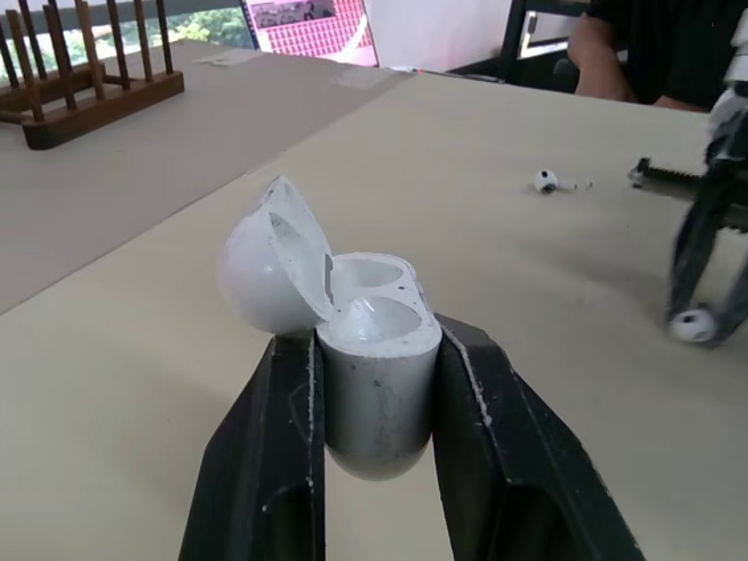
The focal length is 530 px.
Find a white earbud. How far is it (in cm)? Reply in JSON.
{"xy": [695, 325], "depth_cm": 22.2}
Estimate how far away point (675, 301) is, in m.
0.23
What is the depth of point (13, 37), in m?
0.37
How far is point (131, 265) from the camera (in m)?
0.26
